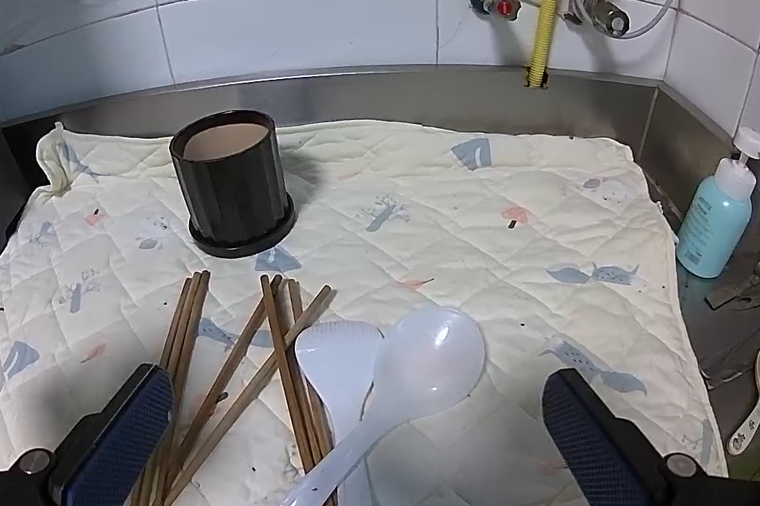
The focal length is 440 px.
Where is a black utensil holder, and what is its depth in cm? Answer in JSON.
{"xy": [233, 186], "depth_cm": 37.6}
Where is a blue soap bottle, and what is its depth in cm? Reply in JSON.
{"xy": [715, 215], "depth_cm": 32.6}
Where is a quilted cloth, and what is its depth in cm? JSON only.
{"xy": [497, 257], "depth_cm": 39.7}
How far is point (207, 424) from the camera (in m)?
0.29
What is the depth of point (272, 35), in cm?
47.3
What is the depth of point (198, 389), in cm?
31.0
